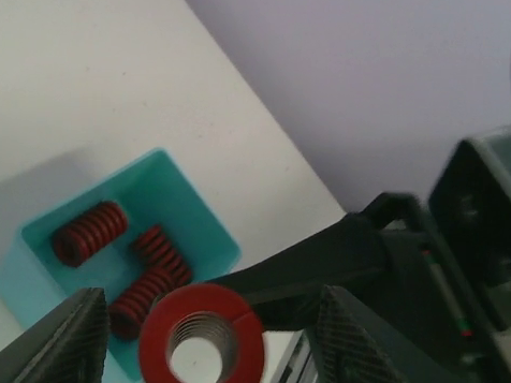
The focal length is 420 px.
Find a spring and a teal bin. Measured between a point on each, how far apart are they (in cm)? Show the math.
Spring: at (90, 232), depth ~ 29.4 cm
Teal bin: at (149, 189), depth ~ 34.7 cm
Gap across the image ~ 4.4 cm
Depth gap = 34.7 - 29.4 = 5.3 cm
Straight-line distance = sqrt(gap across the image**2 + depth gap**2) = sqrt(4.4**2 + 5.3**2) = 6.9 cm
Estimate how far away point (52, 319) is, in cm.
7.8
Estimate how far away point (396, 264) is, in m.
0.13
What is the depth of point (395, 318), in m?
0.13
